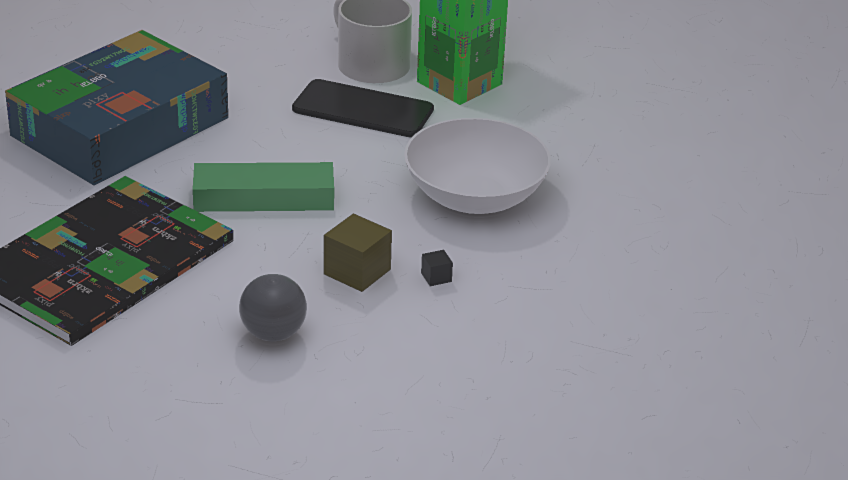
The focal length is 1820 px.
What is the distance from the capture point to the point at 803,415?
1.734m

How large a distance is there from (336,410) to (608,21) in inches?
33.65

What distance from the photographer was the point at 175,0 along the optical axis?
2.376m

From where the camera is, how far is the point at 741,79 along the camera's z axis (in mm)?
2257

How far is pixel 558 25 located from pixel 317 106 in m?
0.382

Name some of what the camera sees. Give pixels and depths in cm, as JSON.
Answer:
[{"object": "mug", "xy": [373, 39], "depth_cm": 218.3}, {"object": "phone", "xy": [363, 107], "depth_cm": 215.5}]

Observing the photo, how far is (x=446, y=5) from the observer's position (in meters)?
2.128

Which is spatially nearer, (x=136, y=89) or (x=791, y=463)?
(x=791, y=463)

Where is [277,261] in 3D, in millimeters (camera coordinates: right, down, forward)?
(-154, 23, 1909)

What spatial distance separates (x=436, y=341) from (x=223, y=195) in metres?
0.318

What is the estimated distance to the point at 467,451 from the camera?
167.6 centimetres

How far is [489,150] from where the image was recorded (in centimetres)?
206.3

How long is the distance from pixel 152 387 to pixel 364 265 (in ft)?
0.848

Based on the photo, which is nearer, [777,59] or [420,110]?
[420,110]

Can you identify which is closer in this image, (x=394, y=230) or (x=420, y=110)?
(x=394, y=230)

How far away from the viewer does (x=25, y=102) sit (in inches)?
80.18

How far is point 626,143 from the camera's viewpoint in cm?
212.5

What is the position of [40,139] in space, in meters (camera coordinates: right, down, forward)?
(-0.432, -0.113, 2.048)
